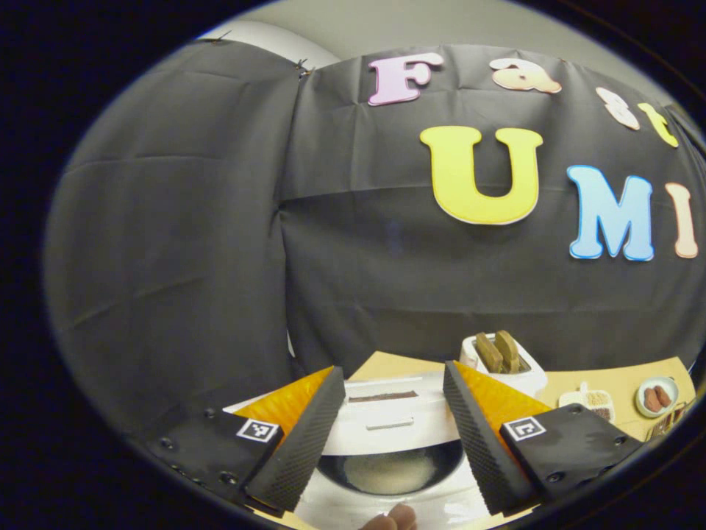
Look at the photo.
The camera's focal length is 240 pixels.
Q1. Distance from camera to the surface at column 377, row 261 minus distance to the surface at column 452, row 377: what is it?
[A] 86 cm
[B] 39 cm
[C] 58 cm
A1. C

Q2. Determine whether the surface at column 343, row 249 is positioned farther from the camera than the surface at column 502, row 358.
[A] No
[B] Yes
A2. B

Q3. The surface at column 225, row 230 farther than the surface at column 518, row 339 by?
[A] 12 cm
[B] 6 cm
[C] 24 cm
[D] 48 cm
A3. A

Q4. Could you estimate how far the surface at column 318, row 124 is from the camera?
[A] 77 cm
[B] 43 cm
[C] 24 cm
A4. A

Q5. what is distance between the surface at column 318, row 124 and the surface at column 343, row 249
[A] 331 cm
[B] 186 cm
[C] 105 cm
[D] 59 cm
A5. D

